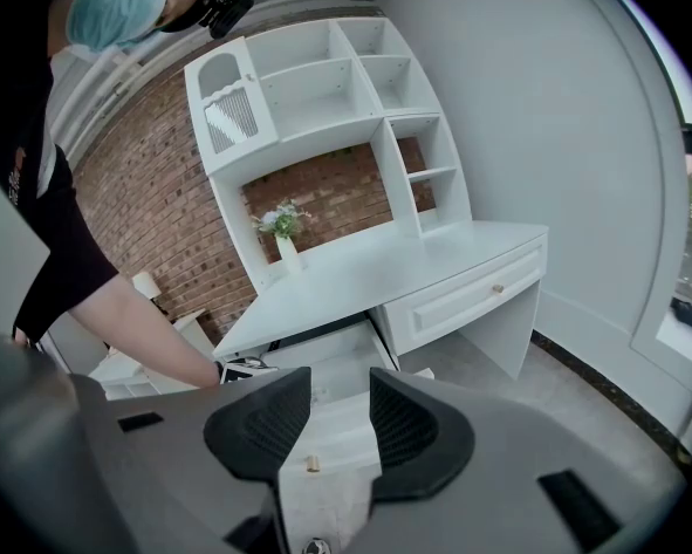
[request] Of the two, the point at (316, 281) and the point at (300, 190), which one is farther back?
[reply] The point at (300, 190)
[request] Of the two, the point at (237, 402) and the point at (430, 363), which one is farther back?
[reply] The point at (430, 363)
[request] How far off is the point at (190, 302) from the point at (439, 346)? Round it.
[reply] 167 cm
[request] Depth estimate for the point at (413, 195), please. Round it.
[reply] 96 cm
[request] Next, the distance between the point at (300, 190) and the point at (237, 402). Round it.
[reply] 98 cm
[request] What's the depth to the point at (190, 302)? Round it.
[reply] 92 cm
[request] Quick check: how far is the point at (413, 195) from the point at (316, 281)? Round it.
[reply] 79 cm
